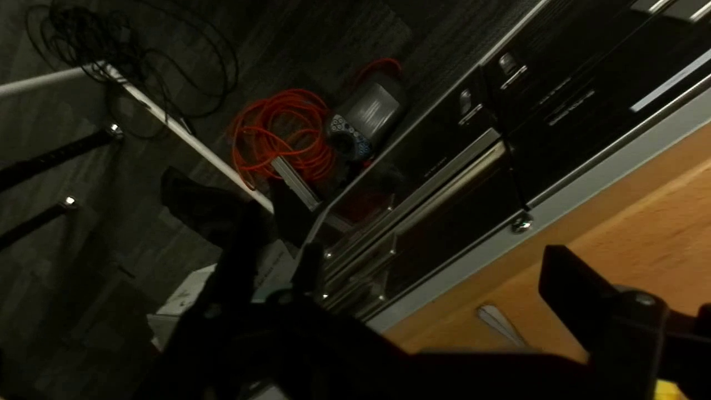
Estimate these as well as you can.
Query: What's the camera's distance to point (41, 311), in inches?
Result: approx. 84.6 in
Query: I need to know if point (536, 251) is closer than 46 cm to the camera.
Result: yes
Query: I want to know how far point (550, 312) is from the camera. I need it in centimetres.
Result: approx. 31.8 cm
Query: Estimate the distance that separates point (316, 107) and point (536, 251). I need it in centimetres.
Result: approx. 105.6 cm
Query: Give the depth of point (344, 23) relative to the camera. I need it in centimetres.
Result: approx. 116.5 cm
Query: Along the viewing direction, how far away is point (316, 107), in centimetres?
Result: approx. 127.9 cm
